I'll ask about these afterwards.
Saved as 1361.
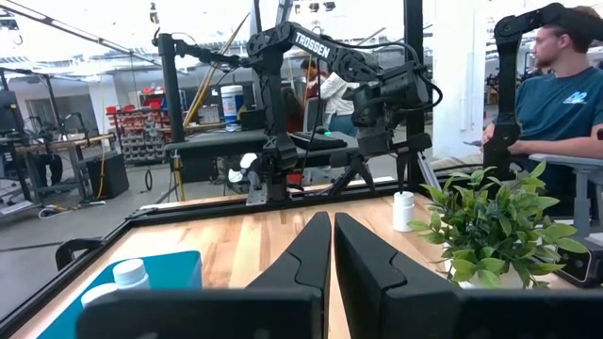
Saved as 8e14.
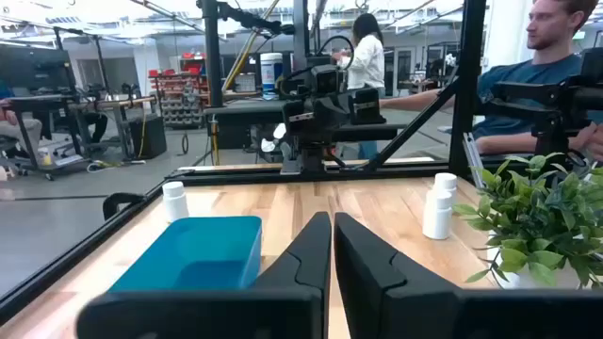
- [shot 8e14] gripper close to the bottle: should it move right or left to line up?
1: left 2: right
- 2
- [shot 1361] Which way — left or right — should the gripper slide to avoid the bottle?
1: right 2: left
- 1
